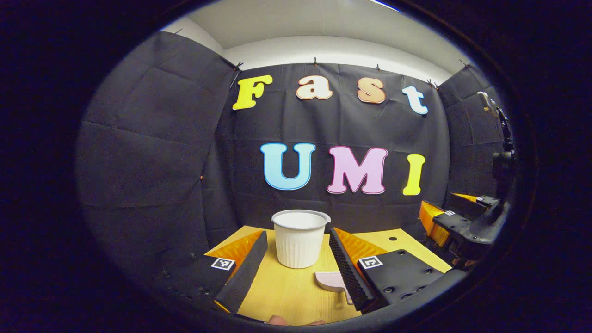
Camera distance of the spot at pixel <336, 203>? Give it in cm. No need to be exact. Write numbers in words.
Eighty centimetres.
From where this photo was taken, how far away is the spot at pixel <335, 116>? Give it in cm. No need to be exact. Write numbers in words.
Eighty-one centimetres.
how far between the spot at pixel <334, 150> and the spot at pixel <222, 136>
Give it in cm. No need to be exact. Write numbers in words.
Seventy-five centimetres.
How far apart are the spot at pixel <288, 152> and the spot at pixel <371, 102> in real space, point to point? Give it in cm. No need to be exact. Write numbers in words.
Sixty-five centimetres.
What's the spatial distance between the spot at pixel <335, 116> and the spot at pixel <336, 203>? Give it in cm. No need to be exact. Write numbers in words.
Fifty-eight centimetres.
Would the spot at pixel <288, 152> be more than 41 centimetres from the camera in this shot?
Yes.
